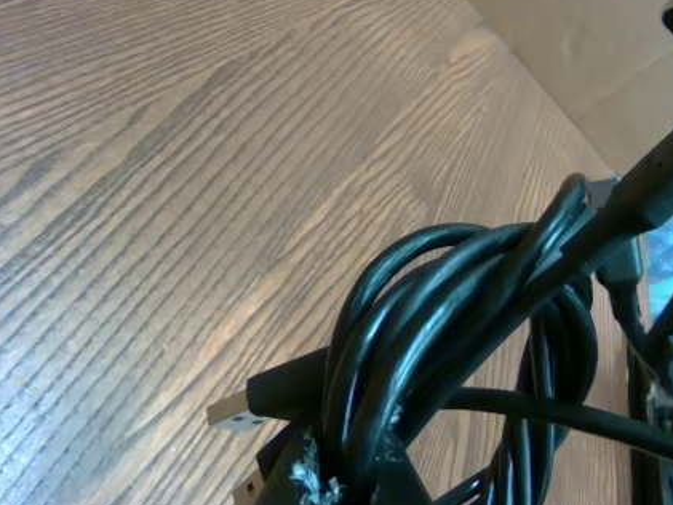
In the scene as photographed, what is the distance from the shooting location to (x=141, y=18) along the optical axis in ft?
1.15

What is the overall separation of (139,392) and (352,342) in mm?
174

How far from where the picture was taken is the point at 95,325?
23.4 centimetres

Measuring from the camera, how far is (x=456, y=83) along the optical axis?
63.8cm

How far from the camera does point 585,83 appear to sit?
33.30 inches

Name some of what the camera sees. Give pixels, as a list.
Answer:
- cables (465,337)
- silver plug (235,409)

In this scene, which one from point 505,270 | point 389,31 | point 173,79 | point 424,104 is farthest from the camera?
point 389,31

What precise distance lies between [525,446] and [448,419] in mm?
241

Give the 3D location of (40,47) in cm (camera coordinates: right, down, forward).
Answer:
(-16.1, -11.2, 29.1)

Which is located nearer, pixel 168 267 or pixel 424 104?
pixel 168 267

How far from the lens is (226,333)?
27.2 centimetres

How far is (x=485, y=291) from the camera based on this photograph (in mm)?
95

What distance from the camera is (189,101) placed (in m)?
0.34

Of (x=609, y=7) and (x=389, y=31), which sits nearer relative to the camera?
(x=389, y=31)

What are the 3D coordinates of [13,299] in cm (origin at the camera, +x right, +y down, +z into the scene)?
(-13.4, 2.0, 21.9)

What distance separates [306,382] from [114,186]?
0.21m

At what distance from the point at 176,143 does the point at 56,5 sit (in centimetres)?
10.5

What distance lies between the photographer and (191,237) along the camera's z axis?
28.8 centimetres
